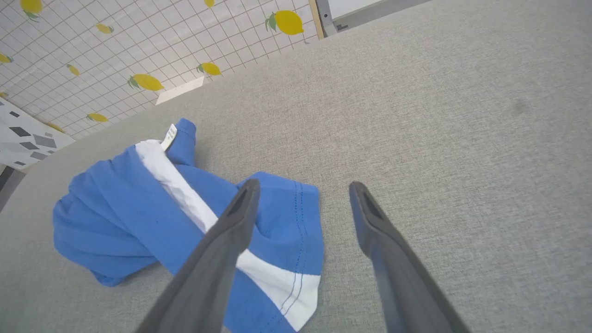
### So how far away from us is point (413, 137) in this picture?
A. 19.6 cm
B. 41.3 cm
A. 19.6 cm

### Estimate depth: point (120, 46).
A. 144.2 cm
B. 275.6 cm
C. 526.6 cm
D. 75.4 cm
D. 75.4 cm

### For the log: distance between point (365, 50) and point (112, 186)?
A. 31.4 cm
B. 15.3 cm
A. 31.4 cm

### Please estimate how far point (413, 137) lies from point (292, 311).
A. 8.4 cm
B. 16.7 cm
B. 16.7 cm

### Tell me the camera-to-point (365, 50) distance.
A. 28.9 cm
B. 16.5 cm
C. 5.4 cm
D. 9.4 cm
A. 28.9 cm

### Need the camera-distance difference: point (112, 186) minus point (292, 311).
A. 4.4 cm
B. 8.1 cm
A. 4.4 cm

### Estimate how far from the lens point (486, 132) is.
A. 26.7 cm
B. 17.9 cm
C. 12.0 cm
B. 17.9 cm

